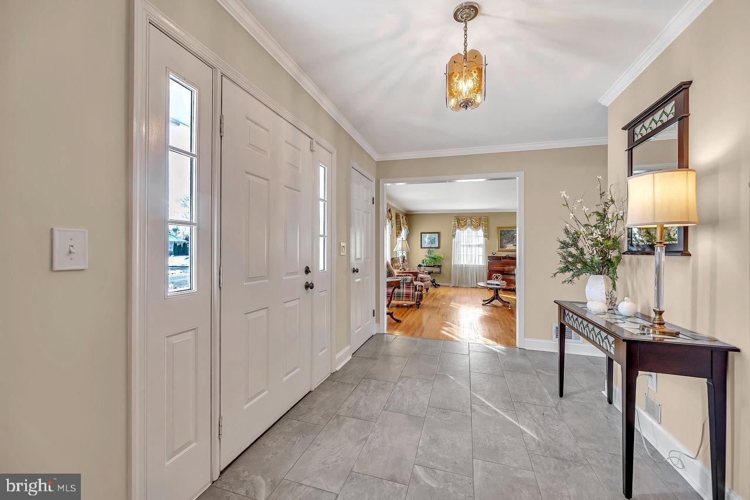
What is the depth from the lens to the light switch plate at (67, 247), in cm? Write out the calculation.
Edge pixels: (69, 228), (69, 270)
Actual size parallel to the image plane ≈ 13.1 cm
Apparent size = 270 - 228 = 42 px
Focal length ≈ 290 px
Distance = focal length · actual size / apparent size = 290 · 13.1 / 42 = 90.5 cm
